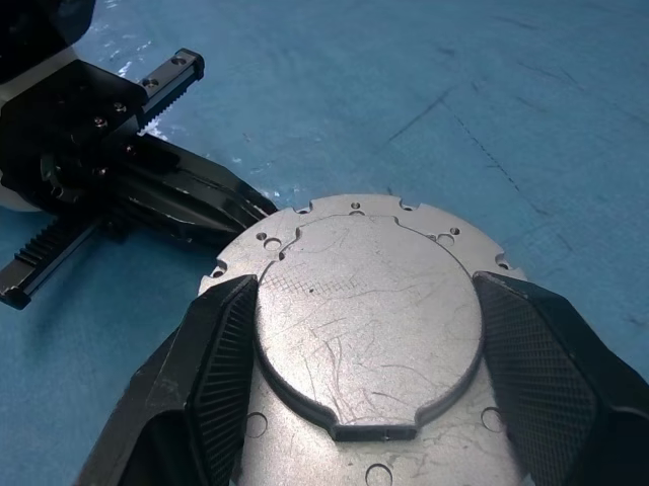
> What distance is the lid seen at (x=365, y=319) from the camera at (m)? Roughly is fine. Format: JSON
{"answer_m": 0.09}
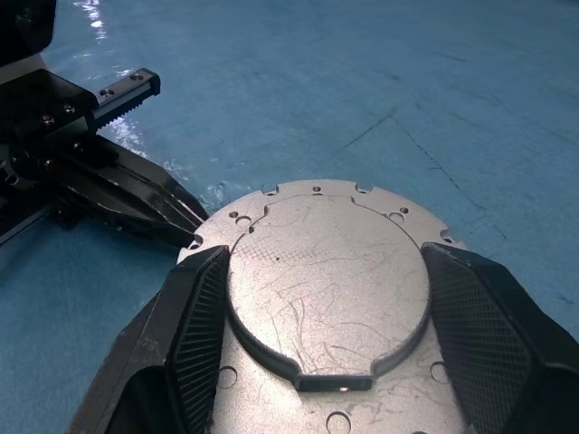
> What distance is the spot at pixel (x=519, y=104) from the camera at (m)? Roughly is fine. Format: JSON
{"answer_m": 0.23}
